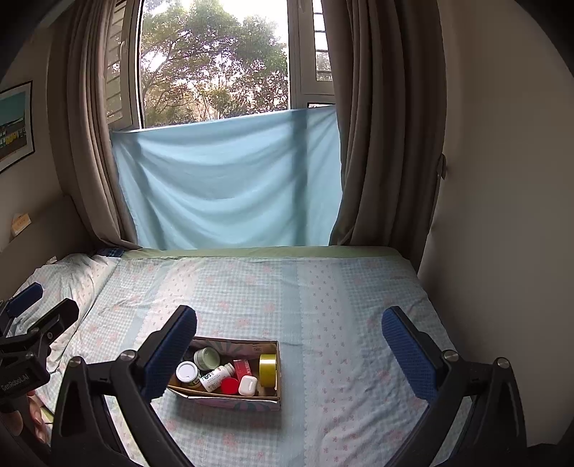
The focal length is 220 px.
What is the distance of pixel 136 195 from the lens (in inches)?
43.68

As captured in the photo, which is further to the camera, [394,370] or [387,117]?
[387,117]

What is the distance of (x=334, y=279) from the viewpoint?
86.0 centimetres

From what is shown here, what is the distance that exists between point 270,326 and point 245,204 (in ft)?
2.271

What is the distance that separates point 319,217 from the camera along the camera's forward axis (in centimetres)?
120.4

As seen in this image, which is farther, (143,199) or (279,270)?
(143,199)

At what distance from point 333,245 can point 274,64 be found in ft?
3.120

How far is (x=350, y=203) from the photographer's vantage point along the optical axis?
0.930 metres

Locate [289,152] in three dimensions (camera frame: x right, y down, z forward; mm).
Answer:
(7, -453, 1005)

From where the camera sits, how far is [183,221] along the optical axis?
47.47 inches

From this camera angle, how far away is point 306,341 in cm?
64.4

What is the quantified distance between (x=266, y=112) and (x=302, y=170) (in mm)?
348

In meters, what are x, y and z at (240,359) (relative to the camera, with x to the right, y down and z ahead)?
(-0.145, 0.342, 0.594)

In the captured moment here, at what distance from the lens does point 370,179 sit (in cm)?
82.9

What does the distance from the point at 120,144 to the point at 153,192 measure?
1.273ft

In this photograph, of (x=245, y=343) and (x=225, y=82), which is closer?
(x=245, y=343)

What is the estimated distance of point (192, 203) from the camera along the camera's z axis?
114.4cm
